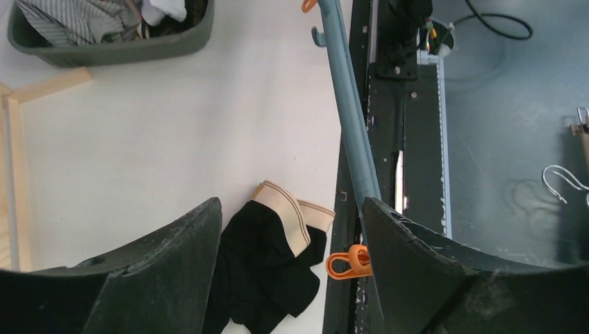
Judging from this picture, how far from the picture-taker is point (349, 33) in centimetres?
55.7

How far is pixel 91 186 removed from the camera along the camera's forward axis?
467mm

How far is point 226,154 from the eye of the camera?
479 millimetres

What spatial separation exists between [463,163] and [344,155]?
183 millimetres

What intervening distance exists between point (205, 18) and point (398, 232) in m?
0.530

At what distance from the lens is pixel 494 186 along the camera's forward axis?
444 mm

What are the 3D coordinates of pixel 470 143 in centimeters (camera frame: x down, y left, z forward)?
(-3.9, -27.6, 47.0)

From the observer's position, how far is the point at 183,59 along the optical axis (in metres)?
0.548

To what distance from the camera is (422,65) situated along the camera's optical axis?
20.58 inches

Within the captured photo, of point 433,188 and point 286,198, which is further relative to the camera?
point 433,188

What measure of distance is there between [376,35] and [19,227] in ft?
2.138

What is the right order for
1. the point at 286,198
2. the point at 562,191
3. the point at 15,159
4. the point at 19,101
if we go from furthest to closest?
1. the point at 19,101
2. the point at 15,159
3. the point at 562,191
4. the point at 286,198

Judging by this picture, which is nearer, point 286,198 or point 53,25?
point 286,198

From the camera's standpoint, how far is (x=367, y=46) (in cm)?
54.4

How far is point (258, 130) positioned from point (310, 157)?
0.099m

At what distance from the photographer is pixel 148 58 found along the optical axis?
54.1 centimetres

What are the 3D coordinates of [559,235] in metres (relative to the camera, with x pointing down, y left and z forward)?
(0.094, -0.370, 0.416)

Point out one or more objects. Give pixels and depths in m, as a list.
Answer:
- table [173, 139]: 0.491 m
